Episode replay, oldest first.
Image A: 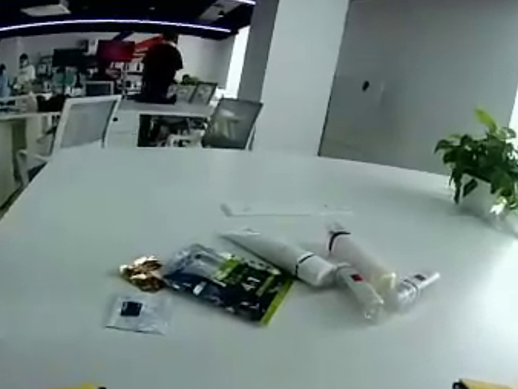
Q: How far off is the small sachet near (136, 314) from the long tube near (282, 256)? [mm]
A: 213
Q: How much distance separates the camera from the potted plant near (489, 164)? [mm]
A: 864
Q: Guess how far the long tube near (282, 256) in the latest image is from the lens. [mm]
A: 440
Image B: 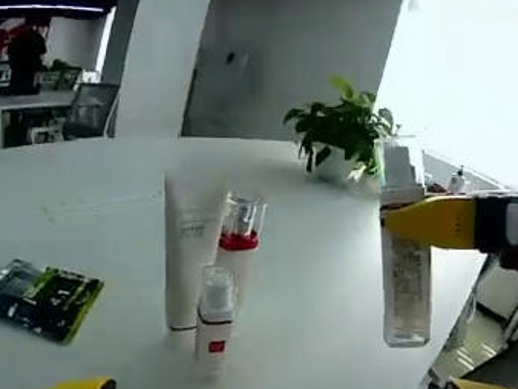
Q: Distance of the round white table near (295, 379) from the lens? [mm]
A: 296
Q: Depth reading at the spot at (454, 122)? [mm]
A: 2053
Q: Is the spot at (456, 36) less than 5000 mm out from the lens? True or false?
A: true
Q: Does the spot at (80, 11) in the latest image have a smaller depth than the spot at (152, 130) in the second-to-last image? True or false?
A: false
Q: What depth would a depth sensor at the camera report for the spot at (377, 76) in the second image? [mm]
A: 2417
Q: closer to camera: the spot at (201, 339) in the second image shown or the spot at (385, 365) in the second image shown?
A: spot at (201, 339) in the second image shown
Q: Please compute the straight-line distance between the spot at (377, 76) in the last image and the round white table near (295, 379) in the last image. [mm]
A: 2600
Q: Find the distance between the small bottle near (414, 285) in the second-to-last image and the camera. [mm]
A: 391
